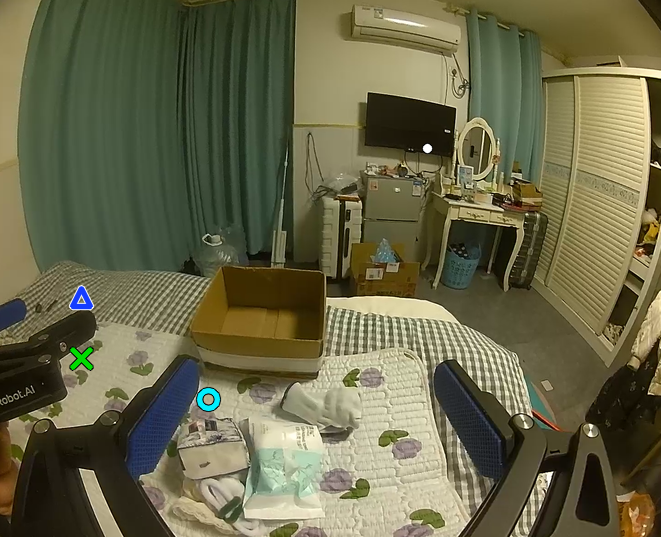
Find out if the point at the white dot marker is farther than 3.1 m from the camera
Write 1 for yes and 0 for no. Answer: 0
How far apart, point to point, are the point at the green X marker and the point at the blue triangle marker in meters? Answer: Roughly 0.299 m.
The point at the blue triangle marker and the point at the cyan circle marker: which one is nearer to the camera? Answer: The point at the cyan circle marker.
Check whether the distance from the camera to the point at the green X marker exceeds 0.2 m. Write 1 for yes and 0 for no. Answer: 1
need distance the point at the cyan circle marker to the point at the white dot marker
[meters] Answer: Roughly 2.221 m.
